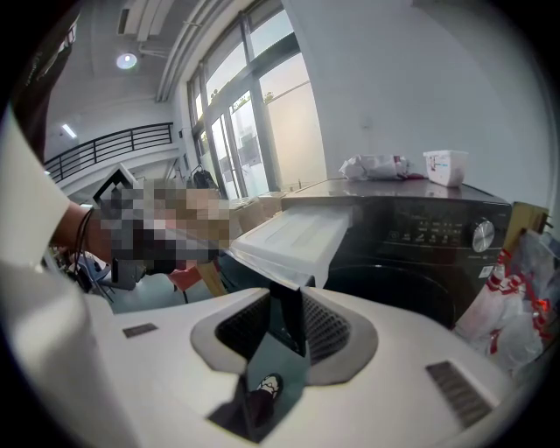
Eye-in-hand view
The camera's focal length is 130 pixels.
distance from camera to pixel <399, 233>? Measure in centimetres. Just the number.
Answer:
21.1
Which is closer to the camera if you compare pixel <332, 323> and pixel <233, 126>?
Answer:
pixel <332, 323>
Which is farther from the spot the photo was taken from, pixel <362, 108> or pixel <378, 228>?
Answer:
pixel <362, 108>
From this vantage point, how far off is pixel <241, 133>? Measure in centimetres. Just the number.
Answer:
189.8
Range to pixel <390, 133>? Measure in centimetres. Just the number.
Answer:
69.3
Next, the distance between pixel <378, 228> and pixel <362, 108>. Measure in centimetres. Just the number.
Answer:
108.0
